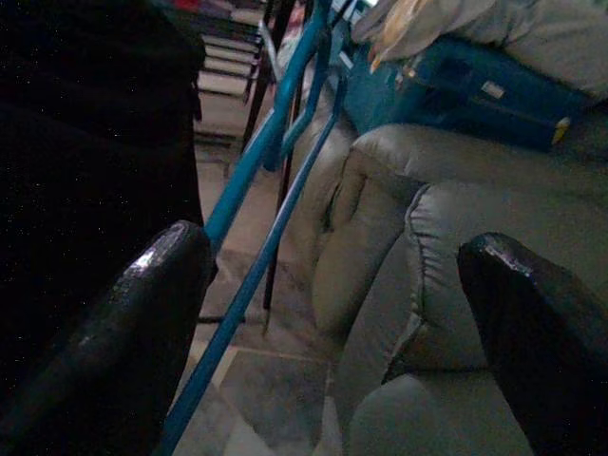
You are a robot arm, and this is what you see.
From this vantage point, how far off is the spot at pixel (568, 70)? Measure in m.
0.672 m
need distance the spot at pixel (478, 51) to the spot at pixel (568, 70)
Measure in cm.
18.9 cm
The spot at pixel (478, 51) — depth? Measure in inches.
24.5 in
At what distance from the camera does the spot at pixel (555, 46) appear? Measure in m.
0.634 m
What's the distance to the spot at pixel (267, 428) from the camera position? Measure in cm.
74.6 cm
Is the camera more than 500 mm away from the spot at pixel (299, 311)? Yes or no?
yes
